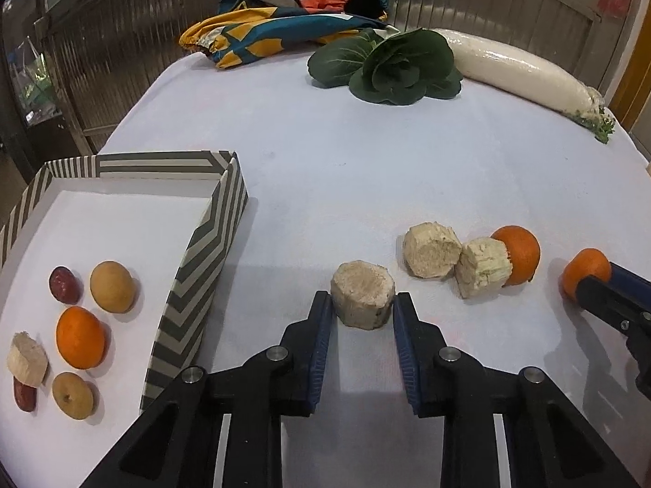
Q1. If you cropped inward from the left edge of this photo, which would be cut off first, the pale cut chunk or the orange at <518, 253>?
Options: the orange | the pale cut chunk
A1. the pale cut chunk

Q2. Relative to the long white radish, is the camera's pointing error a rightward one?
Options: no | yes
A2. no

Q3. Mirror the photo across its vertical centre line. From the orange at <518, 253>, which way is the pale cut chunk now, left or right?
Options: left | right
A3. right

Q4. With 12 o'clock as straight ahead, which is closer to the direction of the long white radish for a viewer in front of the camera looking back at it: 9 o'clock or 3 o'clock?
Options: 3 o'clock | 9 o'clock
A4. 9 o'clock

